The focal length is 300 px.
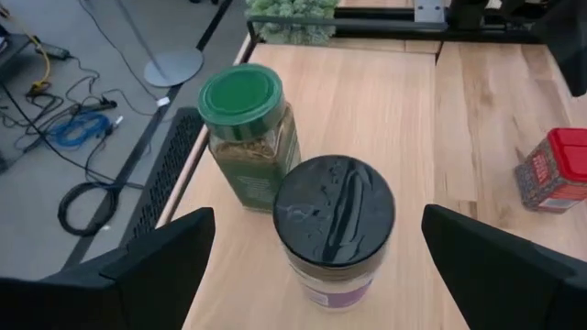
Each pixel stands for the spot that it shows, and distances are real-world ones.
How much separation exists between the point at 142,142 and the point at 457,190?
1606mm

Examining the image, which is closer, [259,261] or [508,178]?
[259,261]

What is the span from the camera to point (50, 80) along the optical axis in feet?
6.489

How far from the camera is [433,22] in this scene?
1.737ft

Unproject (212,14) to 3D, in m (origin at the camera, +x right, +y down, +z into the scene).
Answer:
(-0.636, -1.168, 2.239)

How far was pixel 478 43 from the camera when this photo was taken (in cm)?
52.2

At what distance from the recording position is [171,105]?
173.1 centimetres

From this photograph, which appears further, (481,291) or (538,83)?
(538,83)

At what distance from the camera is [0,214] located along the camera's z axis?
1.439m

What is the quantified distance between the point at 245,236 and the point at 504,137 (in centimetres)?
39.5

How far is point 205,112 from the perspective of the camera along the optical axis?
14.5 cm

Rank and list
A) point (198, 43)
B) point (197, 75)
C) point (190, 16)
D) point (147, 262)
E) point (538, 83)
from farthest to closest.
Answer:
point (190, 16) > point (198, 43) > point (197, 75) > point (538, 83) > point (147, 262)

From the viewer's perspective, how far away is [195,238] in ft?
0.297

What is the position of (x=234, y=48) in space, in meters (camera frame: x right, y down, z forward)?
(-0.411, -0.799, 1.972)

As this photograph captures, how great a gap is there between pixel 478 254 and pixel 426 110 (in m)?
0.212

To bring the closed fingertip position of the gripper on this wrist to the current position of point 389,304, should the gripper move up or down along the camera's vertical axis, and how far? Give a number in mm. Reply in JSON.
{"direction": "down", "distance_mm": 67}

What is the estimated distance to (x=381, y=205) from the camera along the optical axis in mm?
104

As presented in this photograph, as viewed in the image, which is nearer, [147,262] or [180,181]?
[147,262]

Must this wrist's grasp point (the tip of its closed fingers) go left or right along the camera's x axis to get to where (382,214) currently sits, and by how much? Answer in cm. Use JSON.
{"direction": "right", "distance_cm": 2.0}

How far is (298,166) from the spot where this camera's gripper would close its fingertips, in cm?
2.3

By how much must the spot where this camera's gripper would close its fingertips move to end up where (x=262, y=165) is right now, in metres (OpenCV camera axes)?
(-0.028, -0.020, 0.054)

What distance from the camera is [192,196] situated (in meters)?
0.244

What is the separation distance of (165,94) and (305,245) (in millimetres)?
1922

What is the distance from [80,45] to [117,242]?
1716 mm

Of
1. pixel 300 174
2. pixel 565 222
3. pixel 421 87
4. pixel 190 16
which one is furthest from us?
pixel 190 16

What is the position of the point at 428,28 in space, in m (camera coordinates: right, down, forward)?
(0.236, -0.248, 0.524)

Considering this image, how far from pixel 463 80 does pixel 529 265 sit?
49.9 centimetres
